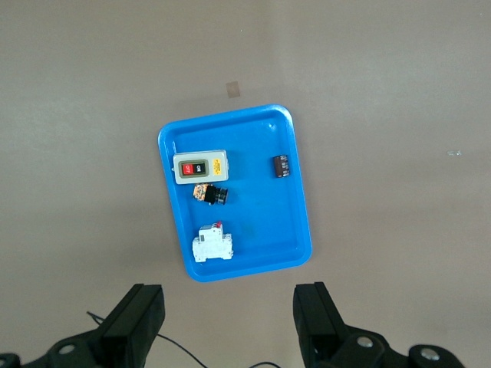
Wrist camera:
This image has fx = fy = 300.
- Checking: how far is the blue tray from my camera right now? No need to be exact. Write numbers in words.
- Six hundred thirty millimetres
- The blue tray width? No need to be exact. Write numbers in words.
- Two hundred sixty-five millimetres
